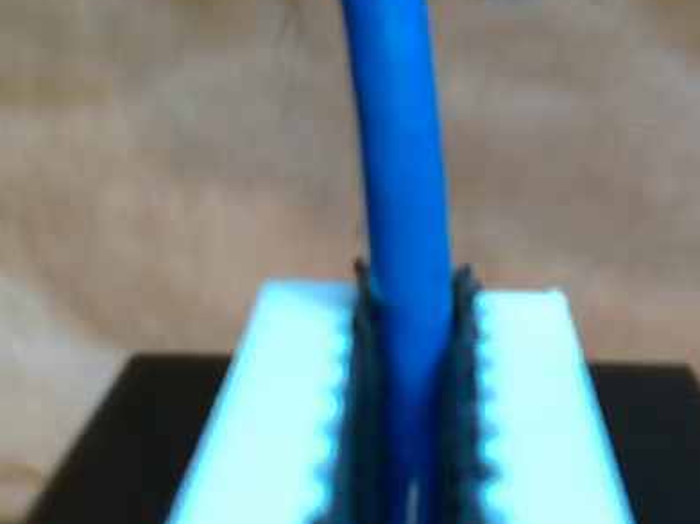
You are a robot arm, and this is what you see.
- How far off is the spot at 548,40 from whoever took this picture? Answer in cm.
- The depth is 24.6 centimetres.
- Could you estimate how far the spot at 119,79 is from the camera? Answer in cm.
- Roughly 26.5 centimetres from the viewpoint.
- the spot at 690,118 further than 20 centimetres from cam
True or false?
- true
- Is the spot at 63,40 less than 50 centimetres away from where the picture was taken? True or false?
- true
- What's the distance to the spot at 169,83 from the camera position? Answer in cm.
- I'd say 26.4 centimetres.
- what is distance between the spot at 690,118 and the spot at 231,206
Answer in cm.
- Somewhere around 11.2 centimetres.
